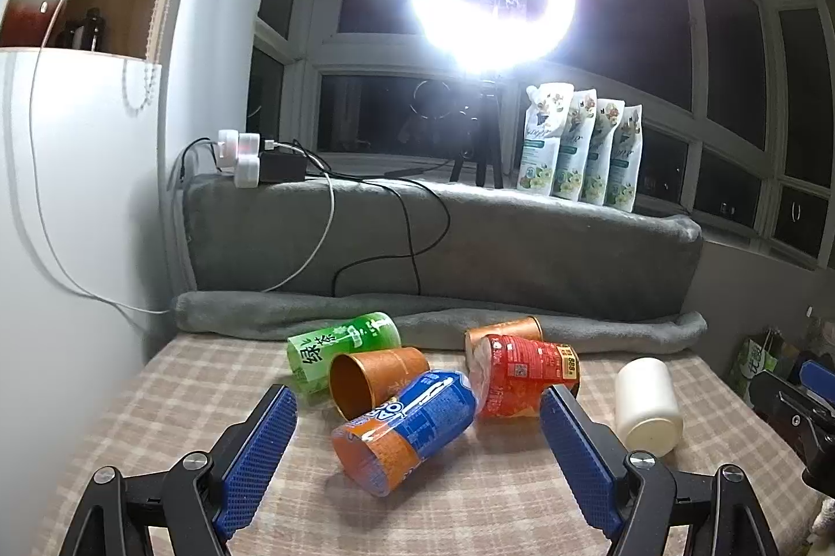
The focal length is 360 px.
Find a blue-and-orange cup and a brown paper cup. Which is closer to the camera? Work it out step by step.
Blue-and-orange cup: pixel (407, 438), depth ≈ 24.5 cm
Brown paper cup: pixel (376, 384), depth ≈ 29.6 cm
Compare the depths: 24.5 < 29.6
Closer: blue-and-orange cup
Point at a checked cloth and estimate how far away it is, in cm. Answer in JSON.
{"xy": [454, 543], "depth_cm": 21.0}
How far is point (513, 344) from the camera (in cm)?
32.2
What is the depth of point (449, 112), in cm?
111.6
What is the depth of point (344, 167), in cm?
111.3
